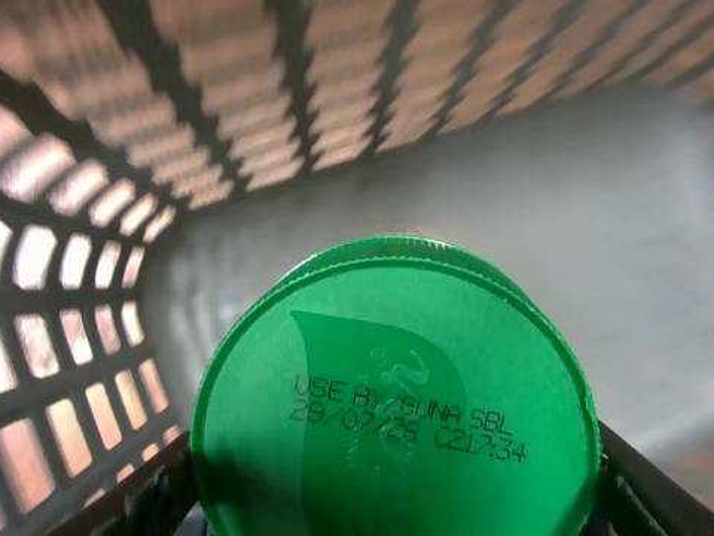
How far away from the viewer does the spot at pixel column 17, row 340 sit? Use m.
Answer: The distance from the camera to the spot at pixel column 17, row 340 is 0.163 m.
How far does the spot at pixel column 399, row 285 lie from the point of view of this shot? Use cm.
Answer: The spot at pixel column 399, row 285 appears at a camera distance of 7.2 cm.
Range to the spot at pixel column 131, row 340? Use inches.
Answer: Relative to the camera, the spot at pixel column 131, row 340 sits at a depth of 9.3 in.
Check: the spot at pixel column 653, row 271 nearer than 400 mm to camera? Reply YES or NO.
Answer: YES
